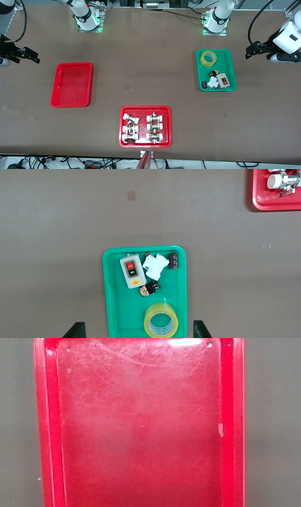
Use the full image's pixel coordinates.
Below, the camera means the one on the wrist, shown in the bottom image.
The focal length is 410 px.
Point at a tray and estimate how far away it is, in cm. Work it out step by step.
Location: (140, 442)
Edge pixels: (40, 443), (244, 438)
Apparent size = sqrt((244 - 40)^2 + (443 - 438)^2) = 204 px
True size ≈ 27.0 cm
Distance from the camera = focal length * true size / apparent size = 410 * 27.0 / 204 = 54.3 cm
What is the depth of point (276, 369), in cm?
54.5
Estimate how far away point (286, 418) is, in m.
0.554
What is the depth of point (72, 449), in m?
0.563
